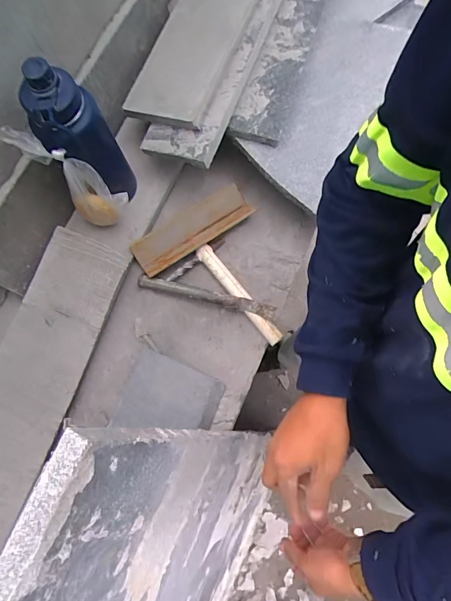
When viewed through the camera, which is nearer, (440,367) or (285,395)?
(440,367)

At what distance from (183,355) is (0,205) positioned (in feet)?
1.135

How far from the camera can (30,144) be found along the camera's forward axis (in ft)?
1.486

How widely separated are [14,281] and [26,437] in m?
0.239

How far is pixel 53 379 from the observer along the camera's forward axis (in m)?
0.563

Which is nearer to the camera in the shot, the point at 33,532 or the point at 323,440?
the point at 33,532

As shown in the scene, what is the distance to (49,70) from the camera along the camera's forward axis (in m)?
0.405

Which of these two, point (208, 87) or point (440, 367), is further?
point (208, 87)

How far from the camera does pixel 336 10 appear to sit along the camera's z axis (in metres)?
0.641

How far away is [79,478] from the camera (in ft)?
0.690

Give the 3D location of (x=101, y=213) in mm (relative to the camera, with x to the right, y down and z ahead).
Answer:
(-192, -136, 573)

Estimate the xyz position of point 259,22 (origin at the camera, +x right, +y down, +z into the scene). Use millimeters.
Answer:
(55, -445, 591)

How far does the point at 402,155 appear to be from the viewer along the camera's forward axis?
289 mm

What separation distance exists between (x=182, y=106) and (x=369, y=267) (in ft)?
1.308

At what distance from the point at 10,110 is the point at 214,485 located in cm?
57.9

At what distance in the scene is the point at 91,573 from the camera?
0.268 m

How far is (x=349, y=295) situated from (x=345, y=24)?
568 millimetres

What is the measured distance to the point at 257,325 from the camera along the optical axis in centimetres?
61.4

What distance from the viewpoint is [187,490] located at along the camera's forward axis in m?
0.417

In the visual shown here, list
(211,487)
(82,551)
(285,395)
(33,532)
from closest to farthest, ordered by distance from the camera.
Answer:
(33,532) → (82,551) → (211,487) → (285,395)

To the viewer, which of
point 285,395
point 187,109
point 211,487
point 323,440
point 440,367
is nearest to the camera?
point 440,367

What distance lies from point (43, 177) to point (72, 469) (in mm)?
493

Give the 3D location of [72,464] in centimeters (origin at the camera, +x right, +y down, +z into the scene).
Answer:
(-8.7, 9.4, 21.0)
